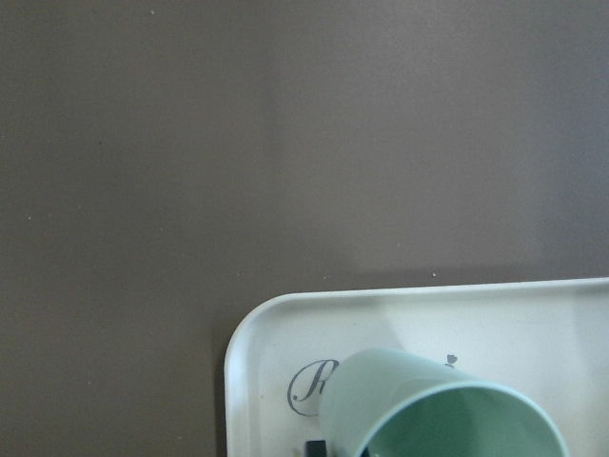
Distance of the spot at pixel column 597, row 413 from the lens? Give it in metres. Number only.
0.236
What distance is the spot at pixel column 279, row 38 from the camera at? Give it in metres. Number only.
0.220
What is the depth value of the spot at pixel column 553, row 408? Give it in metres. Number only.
0.234
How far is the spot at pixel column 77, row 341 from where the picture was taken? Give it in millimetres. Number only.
209
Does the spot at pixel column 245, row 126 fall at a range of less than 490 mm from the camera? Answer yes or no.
Yes
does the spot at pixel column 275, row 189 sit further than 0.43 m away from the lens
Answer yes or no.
No
